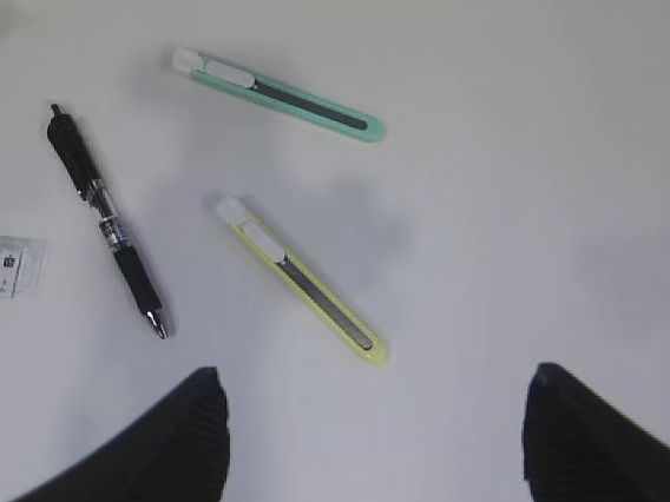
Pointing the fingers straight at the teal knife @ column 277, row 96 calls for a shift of 2.1 inches to the left and 0.8 inches up.
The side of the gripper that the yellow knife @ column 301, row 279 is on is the left.
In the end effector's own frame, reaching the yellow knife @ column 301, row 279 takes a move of 1.5 inches to the left, 2.9 inches down and 7.7 inches forward.
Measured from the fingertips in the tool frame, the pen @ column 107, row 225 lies 5.6 inches to the left, 1.6 inches down and 8.0 inches forward.
